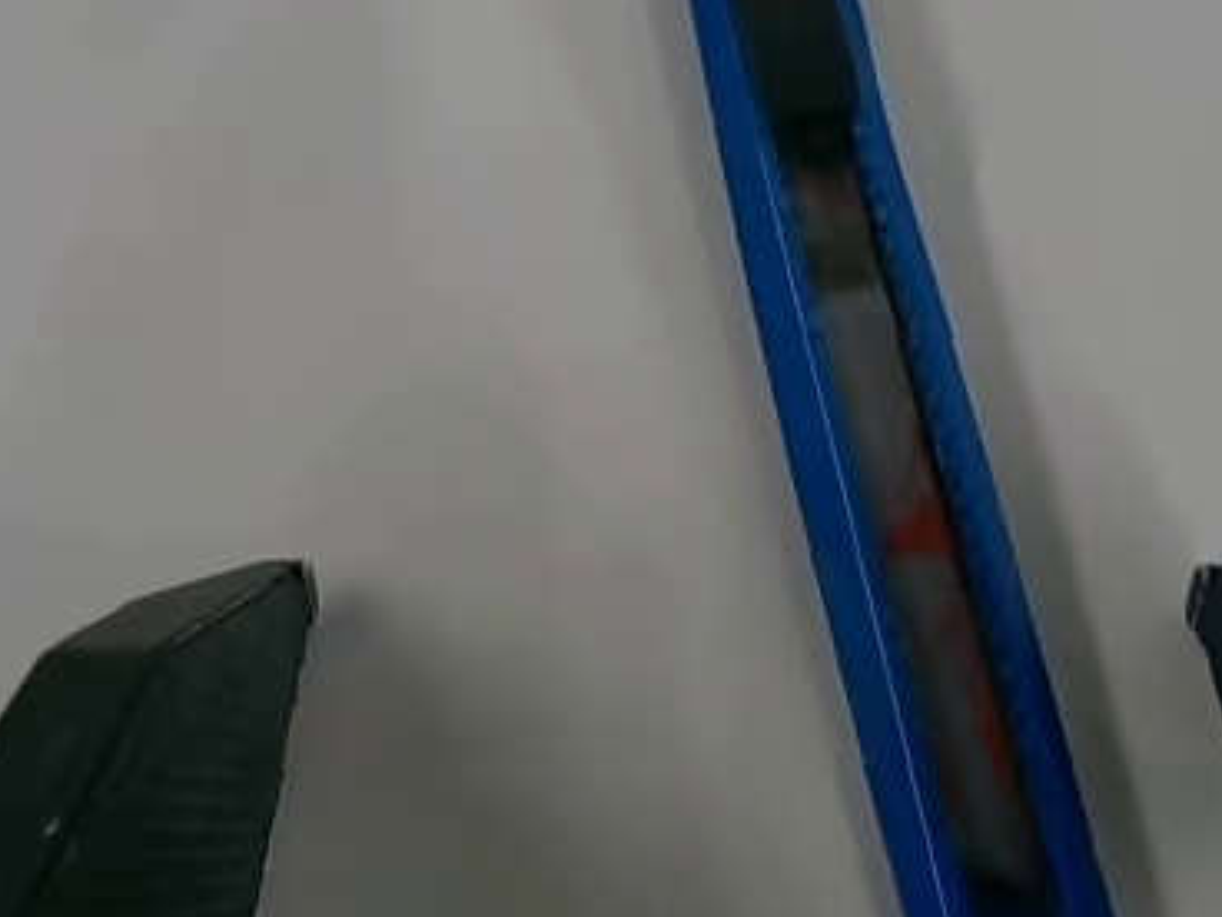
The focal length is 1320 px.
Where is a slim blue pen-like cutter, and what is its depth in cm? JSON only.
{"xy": [974, 782], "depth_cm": 10.1}
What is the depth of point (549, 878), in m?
0.101
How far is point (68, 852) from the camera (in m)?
0.063
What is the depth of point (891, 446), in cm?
10.9
